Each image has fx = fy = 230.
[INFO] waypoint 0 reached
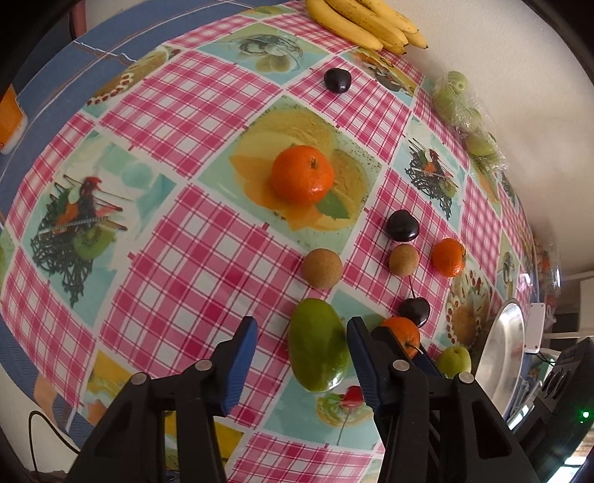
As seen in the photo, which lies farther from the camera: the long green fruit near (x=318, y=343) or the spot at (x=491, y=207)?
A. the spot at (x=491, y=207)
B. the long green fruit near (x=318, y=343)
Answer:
A
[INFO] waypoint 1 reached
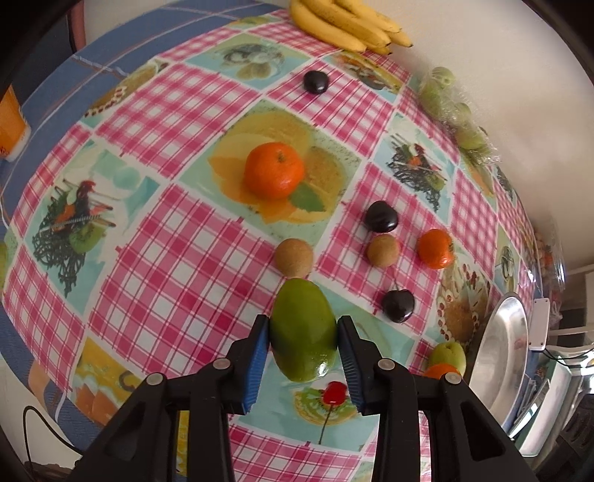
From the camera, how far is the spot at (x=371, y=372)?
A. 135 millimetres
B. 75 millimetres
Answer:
B
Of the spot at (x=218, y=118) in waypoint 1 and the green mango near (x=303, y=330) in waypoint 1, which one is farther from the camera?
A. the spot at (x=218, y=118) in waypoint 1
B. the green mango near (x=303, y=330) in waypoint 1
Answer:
A
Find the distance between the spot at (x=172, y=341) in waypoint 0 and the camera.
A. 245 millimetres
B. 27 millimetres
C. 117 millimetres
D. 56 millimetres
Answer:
C
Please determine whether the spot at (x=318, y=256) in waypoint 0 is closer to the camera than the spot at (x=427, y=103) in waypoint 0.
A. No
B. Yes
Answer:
B
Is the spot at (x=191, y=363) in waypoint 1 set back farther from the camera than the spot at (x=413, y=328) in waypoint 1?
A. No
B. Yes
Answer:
A
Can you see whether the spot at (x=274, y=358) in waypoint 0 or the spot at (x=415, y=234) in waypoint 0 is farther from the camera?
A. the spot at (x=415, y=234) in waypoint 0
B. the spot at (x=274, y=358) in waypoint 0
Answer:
A
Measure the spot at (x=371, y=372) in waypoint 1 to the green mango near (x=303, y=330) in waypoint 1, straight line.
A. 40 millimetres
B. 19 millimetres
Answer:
A
